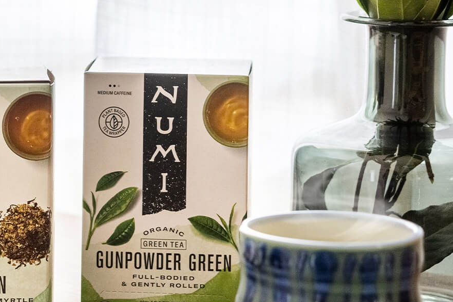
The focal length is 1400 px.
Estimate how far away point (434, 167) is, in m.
0.710
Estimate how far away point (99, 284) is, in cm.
75.4
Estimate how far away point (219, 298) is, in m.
0.746
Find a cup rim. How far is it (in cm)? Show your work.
Position in the image: (333, 244)
Opposite edges: (239, 228), (422, 234)
Size in pixels = sqrt((422 - 239)^2 + (234 - 228)^2) = 183 px
True size ≈ 7.2 cm
Depth = focal length * true size / size in pixels = 1400 * 7.2 / 183 = 55.1 cm
